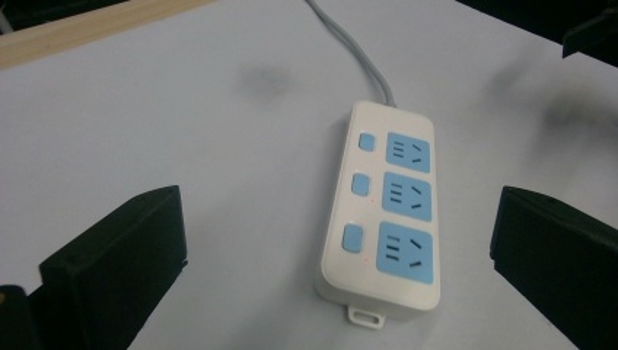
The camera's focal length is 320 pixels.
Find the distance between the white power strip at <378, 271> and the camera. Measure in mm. 180
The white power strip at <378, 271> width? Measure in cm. 6.9
